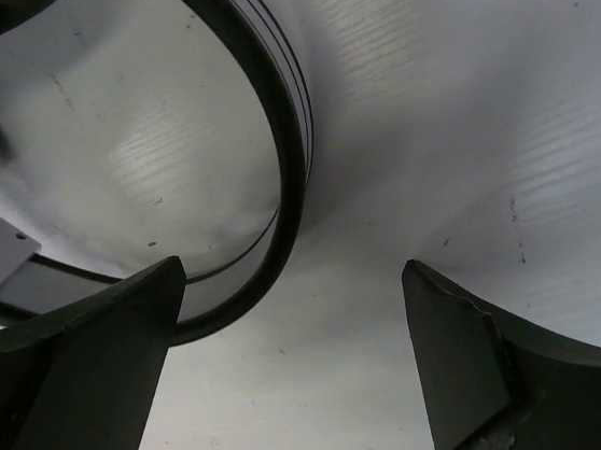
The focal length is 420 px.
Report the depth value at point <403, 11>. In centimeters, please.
11.7 centimeters.
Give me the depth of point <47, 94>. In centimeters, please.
16.3 centimeters.
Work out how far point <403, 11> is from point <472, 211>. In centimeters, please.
6.5 centimeters.
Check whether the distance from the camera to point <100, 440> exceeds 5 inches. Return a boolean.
False
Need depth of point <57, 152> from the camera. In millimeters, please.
174 millimeters.
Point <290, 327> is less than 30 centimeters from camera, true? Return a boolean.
True
